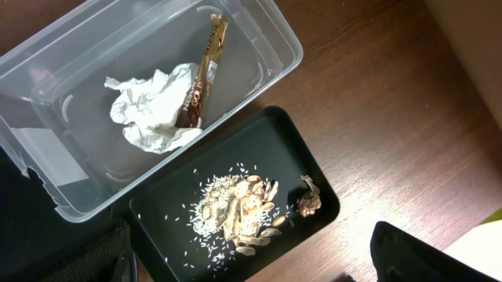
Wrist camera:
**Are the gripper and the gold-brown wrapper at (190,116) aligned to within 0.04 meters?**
no

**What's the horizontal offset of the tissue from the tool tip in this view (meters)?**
From here, 0.130 meters to the left.

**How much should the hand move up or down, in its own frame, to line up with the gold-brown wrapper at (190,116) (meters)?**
Go 0.038 meters down.

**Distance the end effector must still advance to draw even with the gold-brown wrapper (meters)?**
The gold-brown wrapper is 0.242 meters ahead.

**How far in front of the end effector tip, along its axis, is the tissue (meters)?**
Around 0.232 meters to go.

